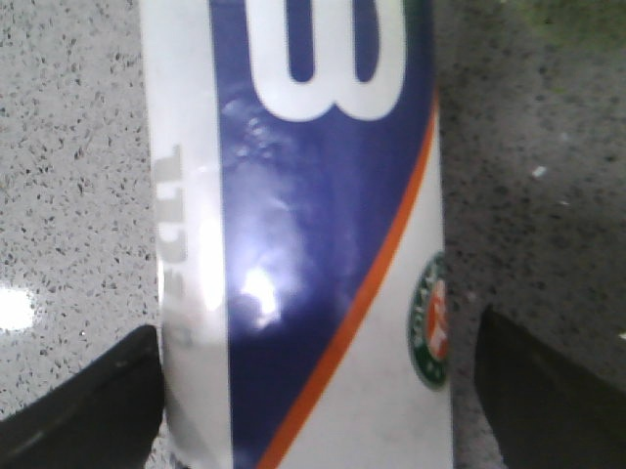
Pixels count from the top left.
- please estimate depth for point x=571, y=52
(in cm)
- about 13.5 cm
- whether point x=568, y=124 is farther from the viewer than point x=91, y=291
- nope
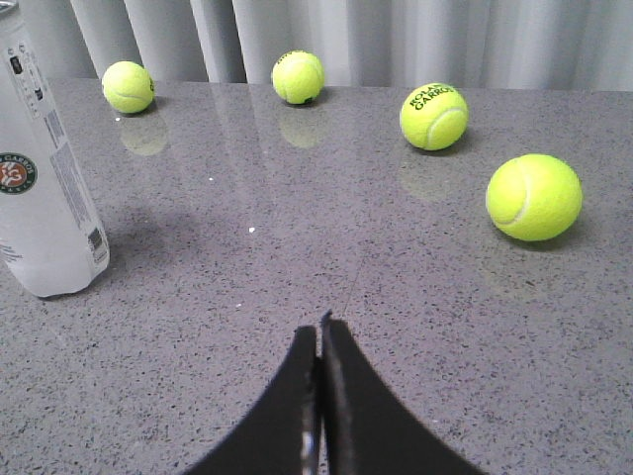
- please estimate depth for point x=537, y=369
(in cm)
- about 28.6 cm
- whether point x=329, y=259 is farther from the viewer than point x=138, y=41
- nope
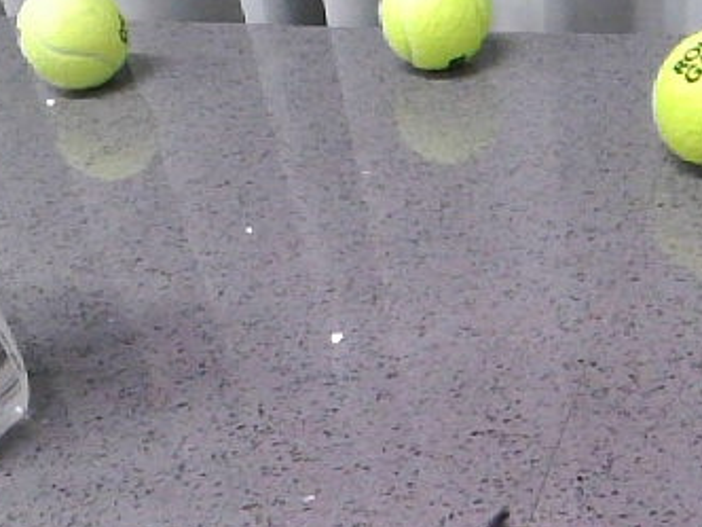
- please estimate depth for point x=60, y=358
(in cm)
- about 45.1 cm
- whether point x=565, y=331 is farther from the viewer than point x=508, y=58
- nope
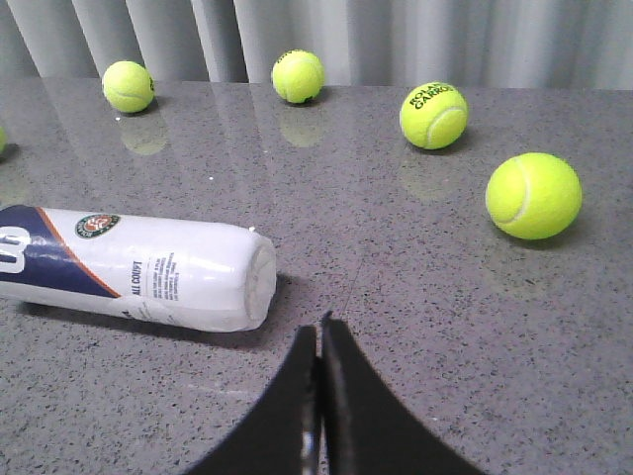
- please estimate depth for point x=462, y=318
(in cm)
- about 32.2 cm
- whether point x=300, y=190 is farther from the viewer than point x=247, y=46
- nope
